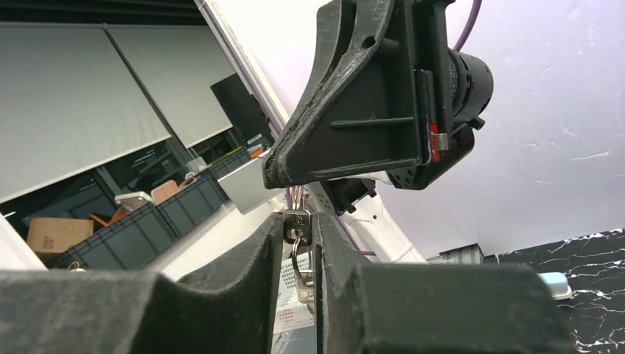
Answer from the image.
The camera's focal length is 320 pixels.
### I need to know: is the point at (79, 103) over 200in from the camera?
no

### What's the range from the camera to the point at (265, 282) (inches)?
3.7in

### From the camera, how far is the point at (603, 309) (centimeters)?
49.8cm

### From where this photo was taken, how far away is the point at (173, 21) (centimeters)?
363.0cm

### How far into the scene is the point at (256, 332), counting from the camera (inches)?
3.0in

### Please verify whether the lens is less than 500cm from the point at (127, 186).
yes

